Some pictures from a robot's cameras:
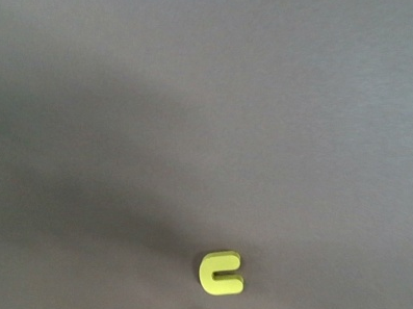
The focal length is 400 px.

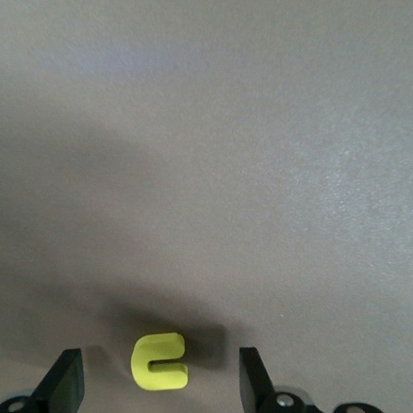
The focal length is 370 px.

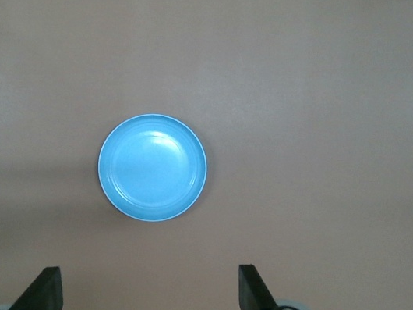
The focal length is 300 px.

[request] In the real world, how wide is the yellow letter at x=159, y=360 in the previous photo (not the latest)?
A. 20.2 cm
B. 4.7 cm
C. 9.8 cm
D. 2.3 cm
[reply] D
